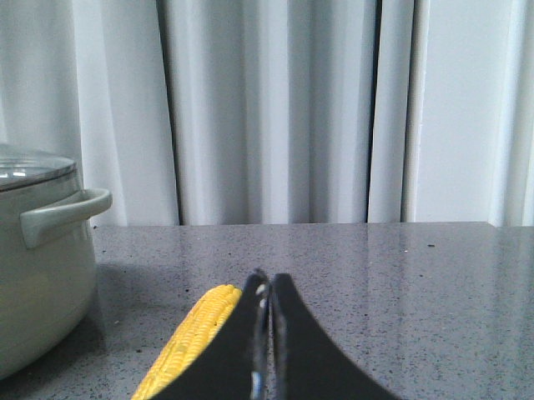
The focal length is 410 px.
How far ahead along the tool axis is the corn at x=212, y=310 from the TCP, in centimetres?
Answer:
The gripper's remaining advance to be level with the corn at x=212, y=310 is 14.3 centimetres.
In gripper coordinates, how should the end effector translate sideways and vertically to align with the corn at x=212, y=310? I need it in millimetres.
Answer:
The in-plane displacement from the gripper axis to the corn at x=212, y=310 amounts to 40 millimetres left and 110 millimetres down.
